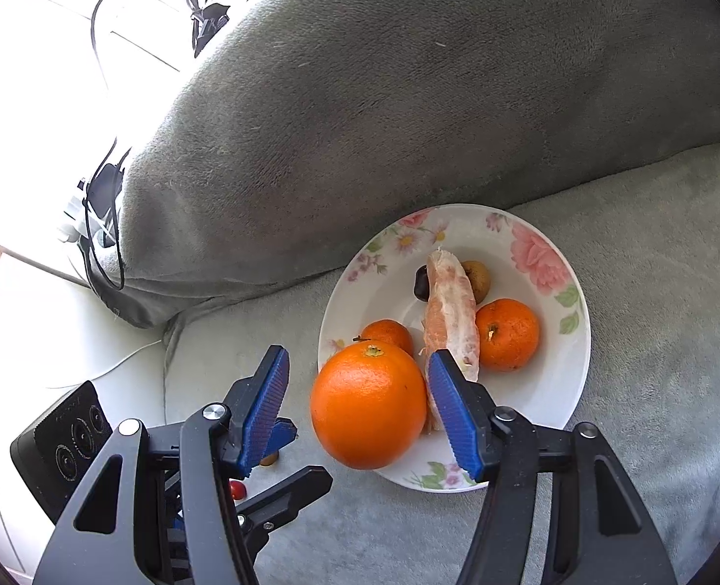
Query: Assess if pixel (559,260) is at a larger distance from the camera than pixel (460,77). Answer yes or no.
Result: Yes
Query: Depth ordering question: pixel (491,56) in front of pixel (572,400) relative to the camera? Answer yes or no.
Result: Yes
Query: Kindly provide the distance between pixel (559,260) and pixel (491,56). Roughly is fine. Tell me briefly.
Result: That's roughly 0.11 m.
Query: Can you tell how far pixel (572,426) is from the camera? Roughly is fine. Tell me briefly.
Result: Roughly 0.13 m.
Query: Next: pixel (343,145) or pixel (446,391), which is closer to the camera? Tell me briefly.
Result: Looks like pixel (446,391).
Query: How far apart, point to point, are pixel (446,391) and pixel (572,400)? Roughly is fine. Tell me briefly.
Result: My estimate is 0.08 m.
Query: Give the 3D distance separating pixel (343,145) and pixel (460,77). Roughly is fine. Tell me briefly.
Result: approx 0.07 m
